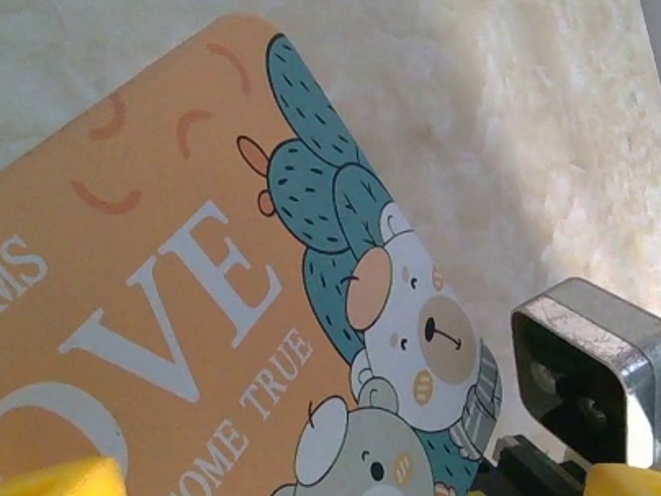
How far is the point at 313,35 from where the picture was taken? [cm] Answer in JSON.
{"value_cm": 26.2}

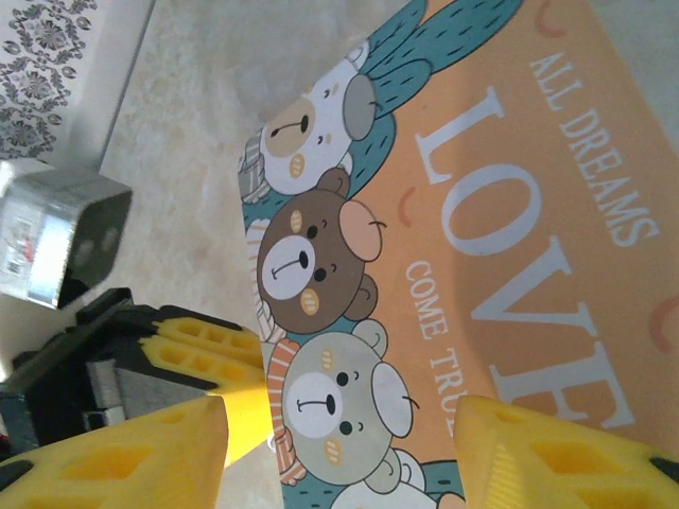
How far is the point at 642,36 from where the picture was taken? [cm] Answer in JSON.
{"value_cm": 15.2}

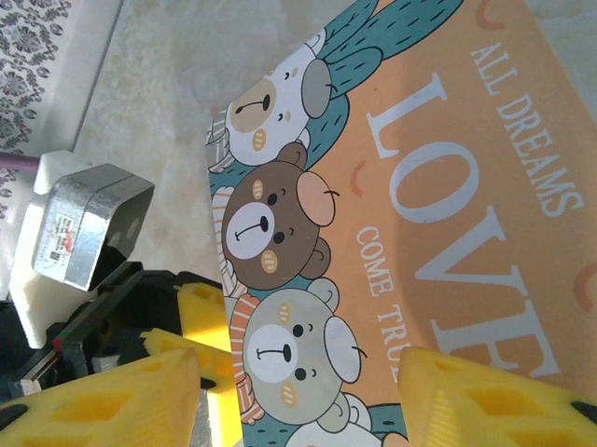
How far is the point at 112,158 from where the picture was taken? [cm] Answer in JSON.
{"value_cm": 40.9}

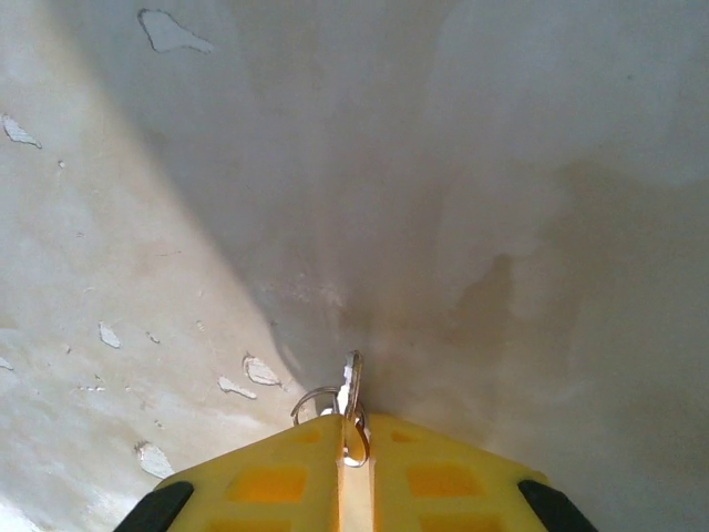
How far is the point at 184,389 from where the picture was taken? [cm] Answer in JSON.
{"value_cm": 11.2}

